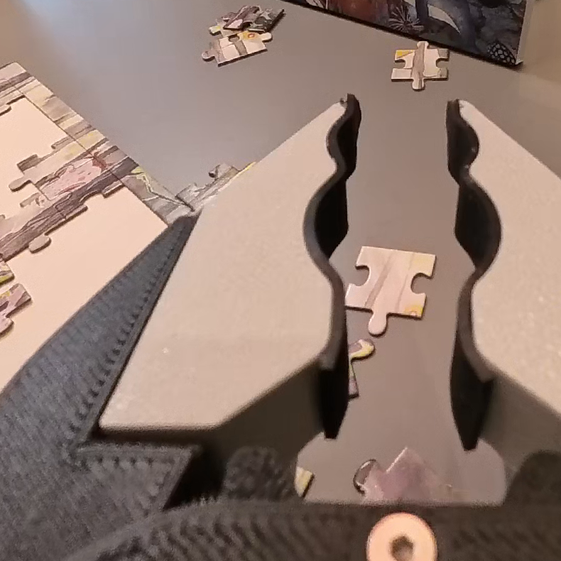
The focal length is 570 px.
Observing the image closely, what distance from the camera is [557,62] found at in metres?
0.296

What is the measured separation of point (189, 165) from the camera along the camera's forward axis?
0.323 metres

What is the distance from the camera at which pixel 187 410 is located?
7.4cm

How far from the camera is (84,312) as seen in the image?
8.7 centimetres

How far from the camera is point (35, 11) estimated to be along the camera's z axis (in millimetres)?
482

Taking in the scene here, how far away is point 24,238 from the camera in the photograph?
12.59 inches

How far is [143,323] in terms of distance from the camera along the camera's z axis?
8.4 cm

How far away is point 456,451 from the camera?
0.201m

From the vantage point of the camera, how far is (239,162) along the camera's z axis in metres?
0.314
